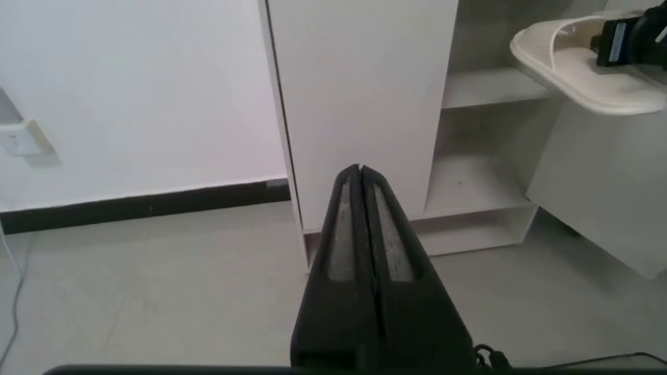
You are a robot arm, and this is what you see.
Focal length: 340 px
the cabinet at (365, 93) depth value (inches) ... 15.9
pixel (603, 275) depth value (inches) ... 23.8
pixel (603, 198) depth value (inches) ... 17.9
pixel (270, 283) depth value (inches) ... 23.7
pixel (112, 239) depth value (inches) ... 26.9
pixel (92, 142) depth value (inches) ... 24.0
